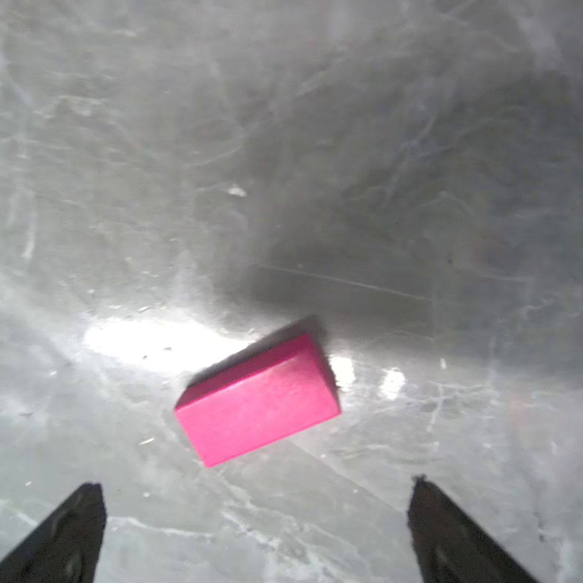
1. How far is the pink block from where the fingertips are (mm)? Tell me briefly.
My estimate: 46 millimetres.
